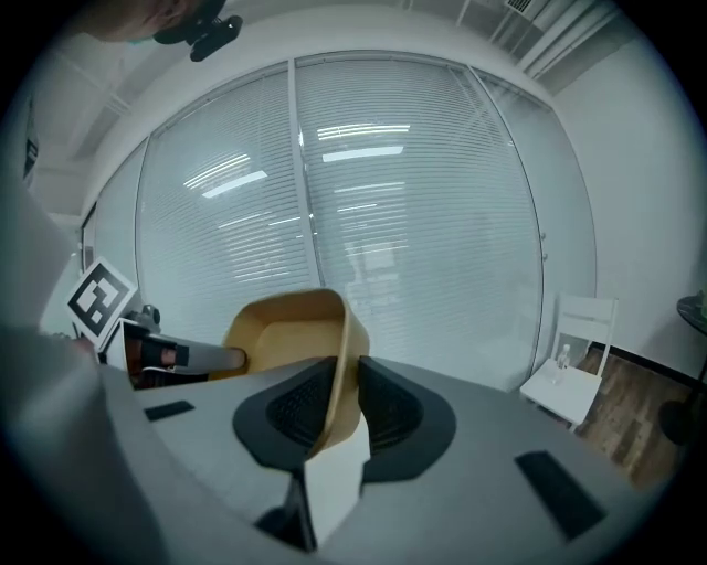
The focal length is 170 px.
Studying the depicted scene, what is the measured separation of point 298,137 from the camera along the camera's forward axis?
50.4cm

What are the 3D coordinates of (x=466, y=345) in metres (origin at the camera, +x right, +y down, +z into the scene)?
(0.478, 0.285, 0.602)

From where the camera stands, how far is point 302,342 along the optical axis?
6.03 inches

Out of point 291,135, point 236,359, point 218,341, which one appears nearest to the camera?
point 236,359

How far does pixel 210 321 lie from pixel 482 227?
120.5cm

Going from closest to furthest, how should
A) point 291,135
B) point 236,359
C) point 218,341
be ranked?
1. point 236,359
2. point 291,135
3. point 218,341

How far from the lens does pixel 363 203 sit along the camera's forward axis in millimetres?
557

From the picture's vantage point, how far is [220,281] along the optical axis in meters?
0.569

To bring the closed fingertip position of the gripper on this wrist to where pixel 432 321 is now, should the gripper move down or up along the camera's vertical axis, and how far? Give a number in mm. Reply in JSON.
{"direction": "down", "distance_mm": 110}

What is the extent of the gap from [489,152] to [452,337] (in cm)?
85.1

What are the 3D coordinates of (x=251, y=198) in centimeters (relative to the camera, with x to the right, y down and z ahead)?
(-39.4, -31.1, 54.3)

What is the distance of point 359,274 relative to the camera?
579 millimetres

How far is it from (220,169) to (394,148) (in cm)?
73.5

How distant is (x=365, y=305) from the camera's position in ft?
1.930

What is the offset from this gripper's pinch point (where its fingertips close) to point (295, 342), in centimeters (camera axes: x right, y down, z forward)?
(-5.1, 1.0, 4.8)

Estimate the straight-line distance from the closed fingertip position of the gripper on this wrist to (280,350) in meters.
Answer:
0.085

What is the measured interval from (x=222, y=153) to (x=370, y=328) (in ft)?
3.222

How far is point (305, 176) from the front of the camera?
53.1 centimetres

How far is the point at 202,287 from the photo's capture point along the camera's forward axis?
56.7 cm

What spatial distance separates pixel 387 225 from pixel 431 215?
0.569ft

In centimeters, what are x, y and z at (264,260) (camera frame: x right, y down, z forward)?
(-32.9, -6.7, 56.8)

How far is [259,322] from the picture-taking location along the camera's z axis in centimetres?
16.8

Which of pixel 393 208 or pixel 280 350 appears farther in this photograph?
pixel 393 208

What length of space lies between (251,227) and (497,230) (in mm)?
988

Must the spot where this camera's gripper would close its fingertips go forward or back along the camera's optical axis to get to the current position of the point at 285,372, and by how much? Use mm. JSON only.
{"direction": "back", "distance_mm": 25}

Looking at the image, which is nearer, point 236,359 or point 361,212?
point 236,359
